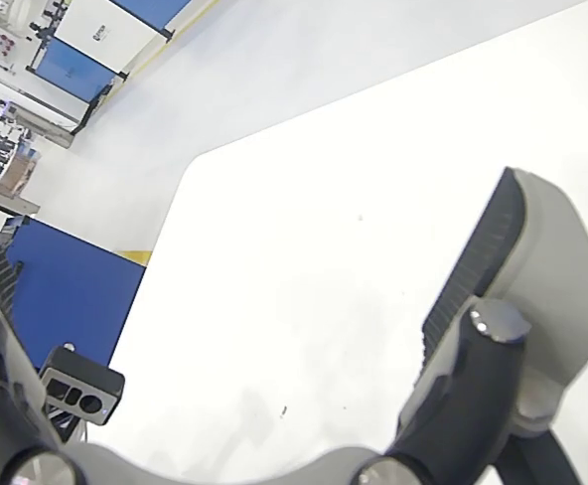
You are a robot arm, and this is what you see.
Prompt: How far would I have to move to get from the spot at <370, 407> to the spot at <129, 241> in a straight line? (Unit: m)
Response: Just about 2.687 metres.

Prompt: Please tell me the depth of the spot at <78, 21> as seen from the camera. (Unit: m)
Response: Somewhere near 4.547 metres.

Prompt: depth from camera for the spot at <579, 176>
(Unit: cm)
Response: Roughly 38.6 centimetres.

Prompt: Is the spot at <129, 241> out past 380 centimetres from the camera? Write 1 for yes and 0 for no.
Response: 0

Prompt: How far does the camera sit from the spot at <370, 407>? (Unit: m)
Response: Somewhere near 0.431 metres.

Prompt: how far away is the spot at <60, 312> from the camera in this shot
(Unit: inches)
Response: Close to 55.1 inches.

